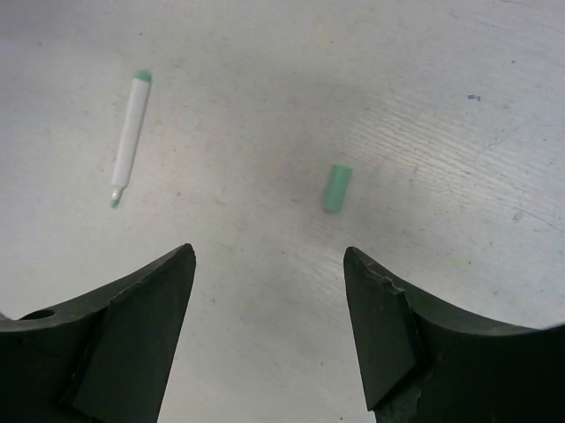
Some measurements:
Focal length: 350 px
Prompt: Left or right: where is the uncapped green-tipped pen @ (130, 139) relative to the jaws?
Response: left

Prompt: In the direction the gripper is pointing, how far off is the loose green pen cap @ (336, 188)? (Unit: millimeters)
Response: 82

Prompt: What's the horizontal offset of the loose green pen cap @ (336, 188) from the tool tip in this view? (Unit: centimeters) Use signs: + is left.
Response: -4.2

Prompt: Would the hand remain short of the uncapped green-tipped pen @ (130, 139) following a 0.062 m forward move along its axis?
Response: yes

